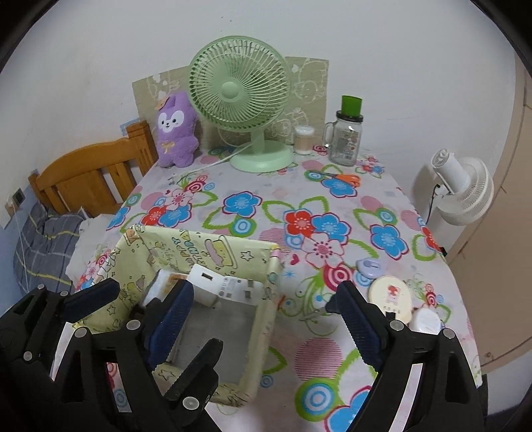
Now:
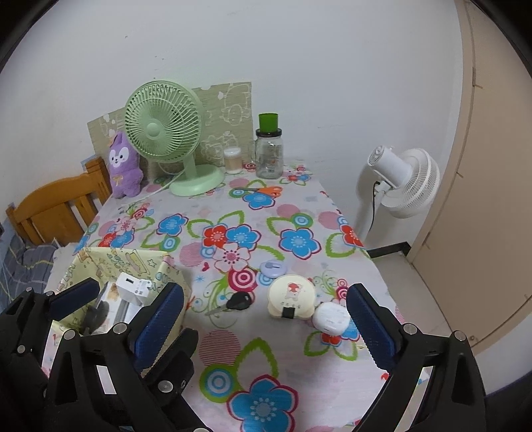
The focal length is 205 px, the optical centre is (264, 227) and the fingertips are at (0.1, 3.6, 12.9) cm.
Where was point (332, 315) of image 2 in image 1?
[429, 322]
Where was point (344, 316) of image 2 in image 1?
[437, 323]
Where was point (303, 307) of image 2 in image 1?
[402, 312]
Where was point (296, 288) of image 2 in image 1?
[395, 291]
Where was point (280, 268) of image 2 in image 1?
[378, 268]
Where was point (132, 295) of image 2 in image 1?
[214, 297]
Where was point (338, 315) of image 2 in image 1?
[434, 322]
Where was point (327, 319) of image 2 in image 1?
[425, 326]
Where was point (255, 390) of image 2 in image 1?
[355, 403]
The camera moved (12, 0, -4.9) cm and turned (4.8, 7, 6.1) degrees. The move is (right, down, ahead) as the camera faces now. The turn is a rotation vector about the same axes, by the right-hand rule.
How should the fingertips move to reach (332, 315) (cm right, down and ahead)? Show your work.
Match in image 1: (429, 322)
Lens distortion: too large to triangulate
Depth ~ 25.5 cm
Right of the camera ~ 9.4 cm
Down from the camera ~ 12.2 cm
Offset = (right, down, depth) - fingertips = (9.4, 12.2, 25.5) - (0.1, 3.6, 12.9) = (9.3, 8.6, 12.6) cm
Between the fingers? no
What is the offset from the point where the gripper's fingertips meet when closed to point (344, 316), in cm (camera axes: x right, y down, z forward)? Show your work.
Match in image 1: (437, 323)
Lens distortion: too large to triangulate
Depth ~ 25.2 cm
Right of the camera ~ 11.3 cm
Down from the camera ~ 12.5 cm
Offset = (right, down, depth) - fingertips = (11.3, 12.5, 25.2) - (0.1, 3.6, 12.9) = (11.2, 8.9, 12.3) cm
Between the fingers? no
